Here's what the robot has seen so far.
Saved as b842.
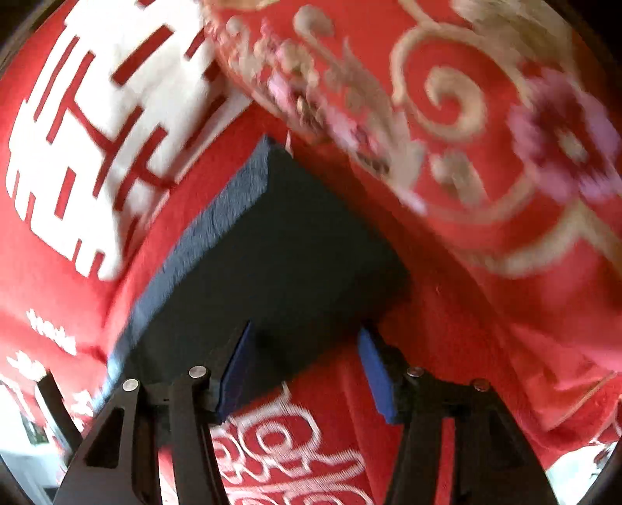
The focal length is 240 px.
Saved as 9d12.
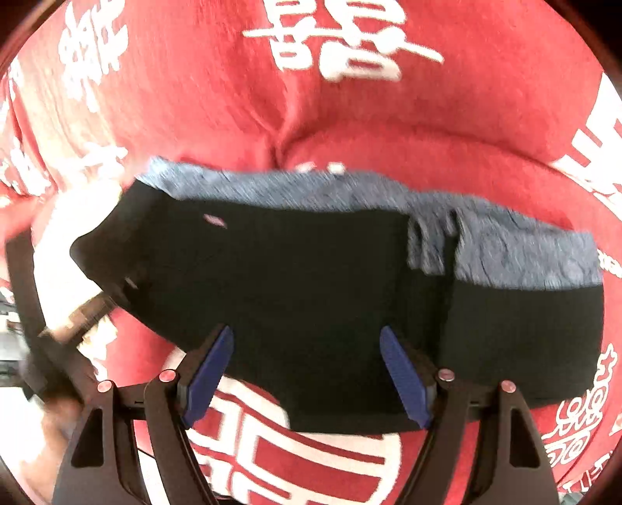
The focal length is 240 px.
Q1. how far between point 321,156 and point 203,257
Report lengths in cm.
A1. Around 16cm, point to point.

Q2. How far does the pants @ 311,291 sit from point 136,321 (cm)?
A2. About 21cm, straight-line.

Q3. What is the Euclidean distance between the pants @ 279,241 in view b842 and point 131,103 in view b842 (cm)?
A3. approx 22cm

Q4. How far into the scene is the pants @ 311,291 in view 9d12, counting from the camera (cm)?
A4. It's about 19cm away.

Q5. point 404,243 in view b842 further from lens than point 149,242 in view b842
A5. No

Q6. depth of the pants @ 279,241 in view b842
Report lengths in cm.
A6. It's roughly 14cm from the lens.

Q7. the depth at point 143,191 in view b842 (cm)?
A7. I'd say 23cm.

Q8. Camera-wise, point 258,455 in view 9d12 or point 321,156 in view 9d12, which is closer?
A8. Point 258,455 in view 9d12, by the look of it.

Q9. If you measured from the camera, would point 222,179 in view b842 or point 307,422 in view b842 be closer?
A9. Going with point 307,422 in view b842.

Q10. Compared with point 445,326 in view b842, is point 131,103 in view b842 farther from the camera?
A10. Yes

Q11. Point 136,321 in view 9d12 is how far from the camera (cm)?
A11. Maybe 22cm.

